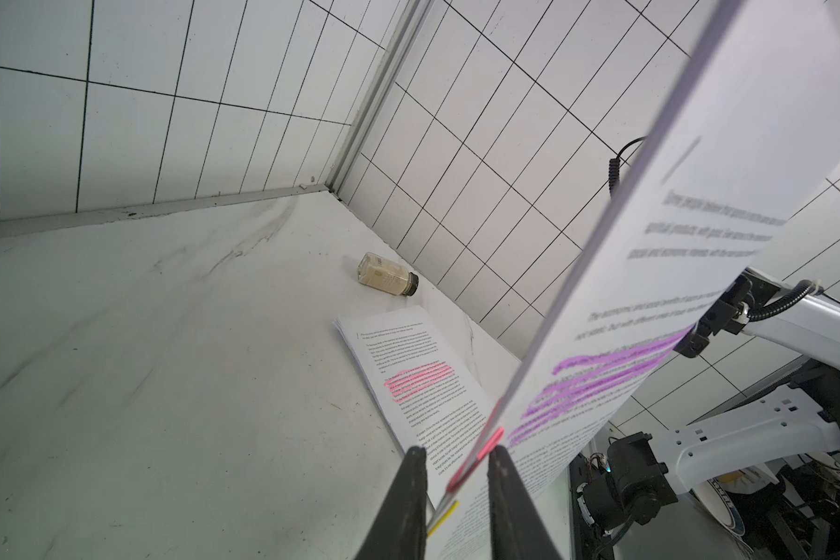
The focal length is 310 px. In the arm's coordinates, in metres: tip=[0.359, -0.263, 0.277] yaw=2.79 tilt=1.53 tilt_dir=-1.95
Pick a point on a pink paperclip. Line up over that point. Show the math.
Pink paperclip: pixel (493, 440)
Going straight down, the gripper lands at: (450, 458)
Error right in the image ≈ 0.006 m
Error up in the image ≈ 0.001 m
Image right, in the arm's axes = (cos(yaw), sin(yaw)) = (cos(2.79), sin(2.79)) = (-0.939, 0.344)
Image up, in the arm's axes = (-sin(yaw), cos(yaw)) = (-0.344, -0.939)
Move = error right * image right + error up * image up = 0.006 * (-0.939, 0.344) + 0.001 * (-0.344, -0.939) = (-0.006, 0.001) m
Target = tip + move = (0.359, -0.263) + (-0.006, 0.001) = (0.353, -0.262) m
Length of the move = sqrt((-0.006)^2 + 0.001^2) = 0.006 m
Already lined up (within 0.02 m)? 0.006 < 0.02, so yes
